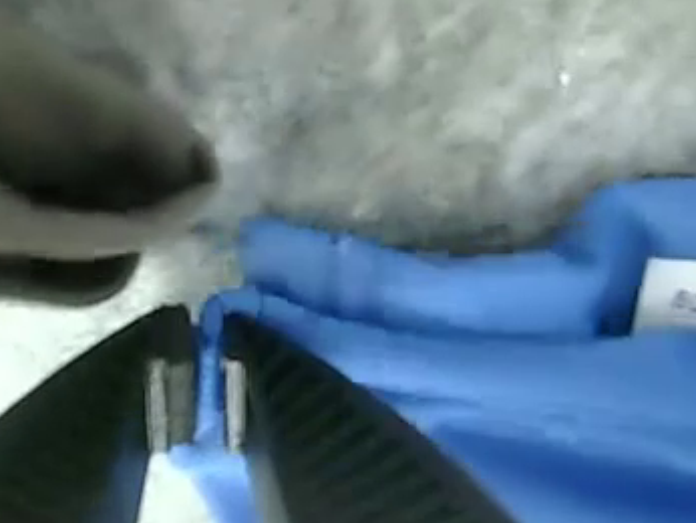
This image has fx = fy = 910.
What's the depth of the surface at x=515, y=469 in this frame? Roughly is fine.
0.15 meters
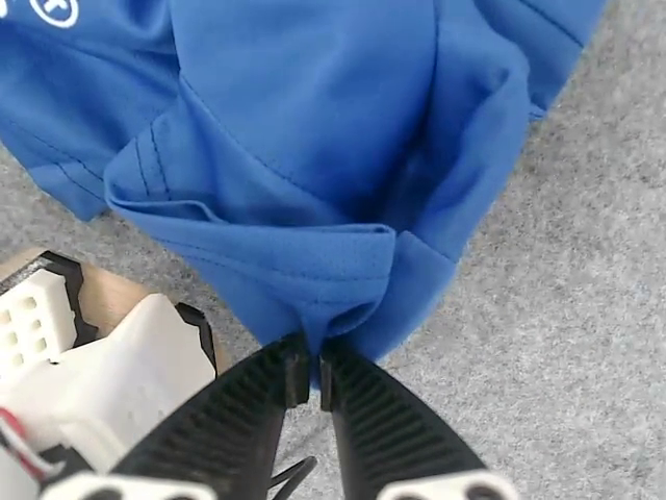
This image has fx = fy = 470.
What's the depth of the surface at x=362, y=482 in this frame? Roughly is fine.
0.08 meters
